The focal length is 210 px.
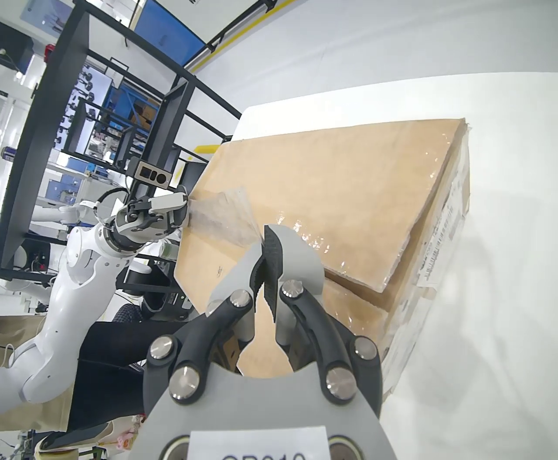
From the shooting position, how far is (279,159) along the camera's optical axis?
228mm

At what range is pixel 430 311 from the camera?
236mm

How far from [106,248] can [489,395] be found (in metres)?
0.518

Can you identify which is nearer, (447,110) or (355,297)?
(355,297)

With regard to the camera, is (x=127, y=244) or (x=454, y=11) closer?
(x=127, y=244)

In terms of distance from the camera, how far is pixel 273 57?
1892 mm

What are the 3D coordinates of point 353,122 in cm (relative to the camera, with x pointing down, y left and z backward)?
(-18.7, -13.8, -37.3)

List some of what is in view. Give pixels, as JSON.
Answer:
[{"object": "white label", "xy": [444, 226]}]

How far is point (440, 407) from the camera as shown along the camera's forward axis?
0.207 metres

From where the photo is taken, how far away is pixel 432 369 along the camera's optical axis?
221mm

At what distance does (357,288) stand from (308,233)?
5.3 centimetres

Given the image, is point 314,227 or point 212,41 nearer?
point 314,227

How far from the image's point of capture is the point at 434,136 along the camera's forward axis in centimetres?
12.7

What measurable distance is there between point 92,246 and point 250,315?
385 mm

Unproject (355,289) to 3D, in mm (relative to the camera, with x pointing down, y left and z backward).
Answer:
(42, -51, -138)

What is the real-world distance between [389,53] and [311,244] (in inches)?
57.39

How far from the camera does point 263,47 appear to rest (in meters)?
2.085

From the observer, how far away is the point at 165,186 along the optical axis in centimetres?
37.3
